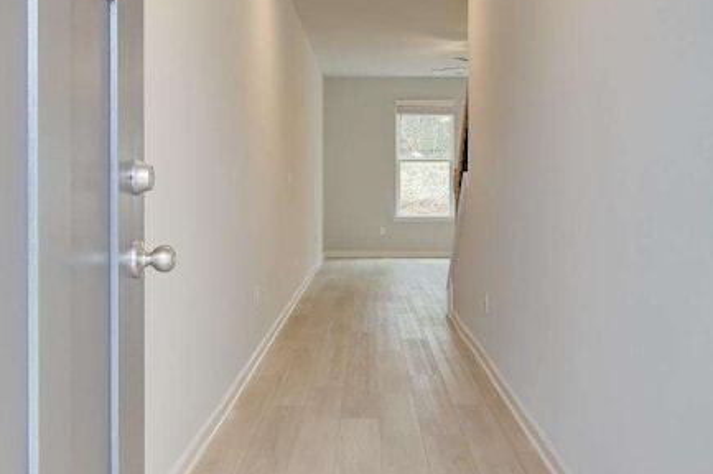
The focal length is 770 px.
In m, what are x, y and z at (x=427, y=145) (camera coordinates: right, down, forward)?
(1.05, -1.35, 11.21)

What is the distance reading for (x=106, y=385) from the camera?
3.41 feet

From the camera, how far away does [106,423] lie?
104 centimetres

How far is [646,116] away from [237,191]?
2385 millimetres

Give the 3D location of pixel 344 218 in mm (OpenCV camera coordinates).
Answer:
(-167, -283, 11310)

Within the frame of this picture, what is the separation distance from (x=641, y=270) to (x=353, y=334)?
139 inches

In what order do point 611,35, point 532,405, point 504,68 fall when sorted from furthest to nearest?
point 504,68
point 532,405
point 611,35

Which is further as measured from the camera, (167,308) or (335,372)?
(335,372)

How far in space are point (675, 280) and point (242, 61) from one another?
9.23 feet

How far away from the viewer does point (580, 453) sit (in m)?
2.30

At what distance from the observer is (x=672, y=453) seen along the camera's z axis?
1.59m

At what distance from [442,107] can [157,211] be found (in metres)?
9.25

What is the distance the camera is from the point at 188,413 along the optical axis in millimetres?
2690

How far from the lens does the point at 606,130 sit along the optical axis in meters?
2.02

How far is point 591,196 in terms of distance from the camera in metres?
2.16

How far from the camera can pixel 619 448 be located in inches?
76.0

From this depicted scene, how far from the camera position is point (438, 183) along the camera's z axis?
1129 centimetres

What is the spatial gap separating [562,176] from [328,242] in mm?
8846

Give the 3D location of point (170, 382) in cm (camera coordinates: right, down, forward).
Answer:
(-58, 45, 245)

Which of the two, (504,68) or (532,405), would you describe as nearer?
(532,405)

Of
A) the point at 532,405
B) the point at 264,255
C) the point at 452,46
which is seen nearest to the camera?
the point at 532,405

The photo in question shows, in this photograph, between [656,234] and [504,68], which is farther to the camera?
[504,68]

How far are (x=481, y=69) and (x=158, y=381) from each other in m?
2.82
